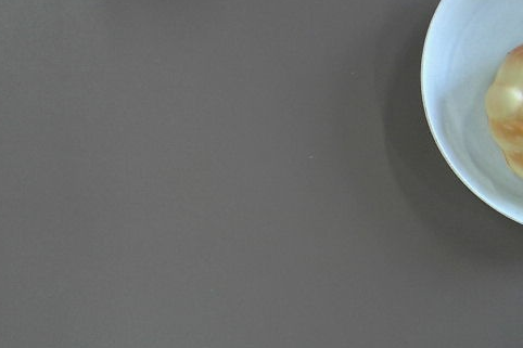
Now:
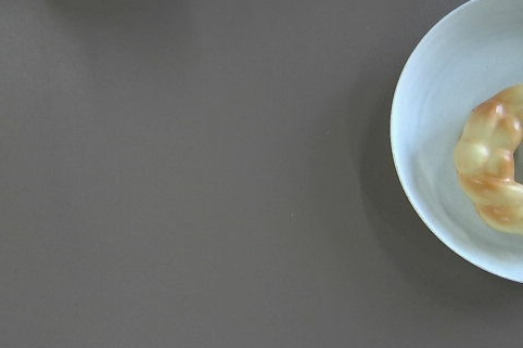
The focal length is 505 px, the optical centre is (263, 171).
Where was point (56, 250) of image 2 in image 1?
[66, 185]
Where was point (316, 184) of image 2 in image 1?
[338, 127]
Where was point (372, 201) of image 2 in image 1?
[396, 146]
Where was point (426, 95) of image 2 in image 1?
[459, 37]
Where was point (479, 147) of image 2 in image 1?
[513, 92]
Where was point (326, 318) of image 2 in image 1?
[342, 264]
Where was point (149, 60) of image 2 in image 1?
out of view
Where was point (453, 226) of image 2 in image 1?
[479, 174]
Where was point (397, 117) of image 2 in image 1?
[428, 57]
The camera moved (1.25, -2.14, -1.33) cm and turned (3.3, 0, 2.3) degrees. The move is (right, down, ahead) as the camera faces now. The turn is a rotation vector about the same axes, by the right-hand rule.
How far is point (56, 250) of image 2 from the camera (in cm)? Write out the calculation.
Same point in image 1: (66, 185)
Lens distortion: small
With the camera's turn undone = (66, 185) rotated by (-3.3, 0, -2.3) degrees = (67, 222)
Disparity in y = 222 - 250 = -28 px
Pixels from centre = 222 - 171 = 51 px
Depth = (focal length × move down - pixels from centre × move ahead) / disparity = (505 × (-2.14) - 51 × (-1.33)) / (-28) = (-1080.7 - (-67.83)) / (-28) = -1012.87 / (-28) = 36.2 cm
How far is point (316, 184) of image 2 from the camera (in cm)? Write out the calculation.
Same point in image 1: (338, 127)
Lens distortion: small
With the camera's turn undone = (338, 127) rotated by (-3.3, 0, -2.3) degrees = (336, 153)
Disparity in y = 153 - 184 = -31 px
Pixels from centre = 153 - 171 = -18 px
Depth = (focal length × move down - pixels from centre × move ahead) / disparity = (505 × (-2.14) - (-18) × (-1.33)) / (-31) = (-1080.7 - 23.94) / (-31) = -1104.64 / (-31) = 35.6 cm
